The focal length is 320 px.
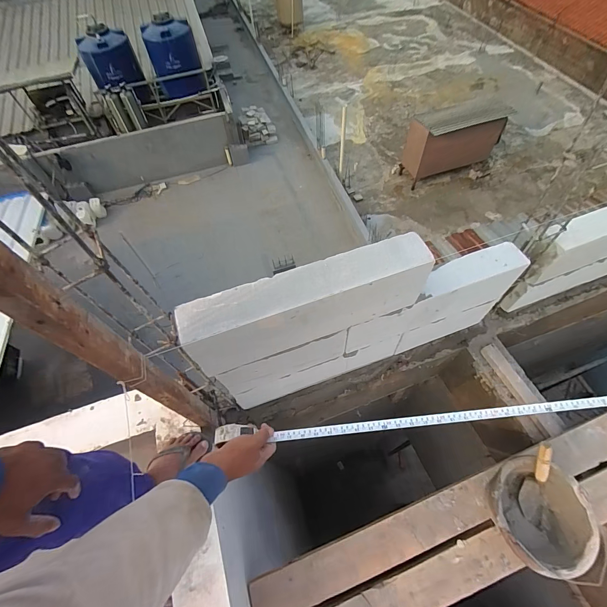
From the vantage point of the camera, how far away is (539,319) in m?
1.340

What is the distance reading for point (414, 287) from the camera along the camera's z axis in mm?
811

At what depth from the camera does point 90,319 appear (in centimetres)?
47.8

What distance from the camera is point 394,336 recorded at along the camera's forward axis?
3.514 feet

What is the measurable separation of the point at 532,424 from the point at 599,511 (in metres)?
0.272

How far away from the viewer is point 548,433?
1.087 m

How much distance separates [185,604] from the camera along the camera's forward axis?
0.748 m

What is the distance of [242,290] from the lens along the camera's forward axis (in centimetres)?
71.7

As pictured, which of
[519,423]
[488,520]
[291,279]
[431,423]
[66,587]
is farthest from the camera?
[519,423]

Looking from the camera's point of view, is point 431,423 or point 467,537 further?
point 467,537

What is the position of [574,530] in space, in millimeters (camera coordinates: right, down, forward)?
(690, 577, 819)

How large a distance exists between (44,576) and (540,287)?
145.4 centimetres

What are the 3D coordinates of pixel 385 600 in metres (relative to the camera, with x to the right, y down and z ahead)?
(0.221, 0.800, 0.868)

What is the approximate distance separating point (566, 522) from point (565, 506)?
0.131 feet

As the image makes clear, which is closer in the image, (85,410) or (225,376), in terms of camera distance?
(225,376)

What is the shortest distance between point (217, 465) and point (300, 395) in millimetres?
688

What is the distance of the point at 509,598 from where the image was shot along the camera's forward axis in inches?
76.53

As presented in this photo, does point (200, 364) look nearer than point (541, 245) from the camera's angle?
Yes

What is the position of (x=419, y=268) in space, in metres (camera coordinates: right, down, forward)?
(0.267, -0.080, 0.741)

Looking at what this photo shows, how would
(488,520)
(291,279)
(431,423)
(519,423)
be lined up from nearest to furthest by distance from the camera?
(431,423), (291,279), (488,520), (519,423)

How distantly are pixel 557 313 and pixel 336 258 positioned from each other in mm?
1173

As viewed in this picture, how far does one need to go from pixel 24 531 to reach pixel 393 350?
1.040 metres

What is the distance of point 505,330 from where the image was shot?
4.347 ft
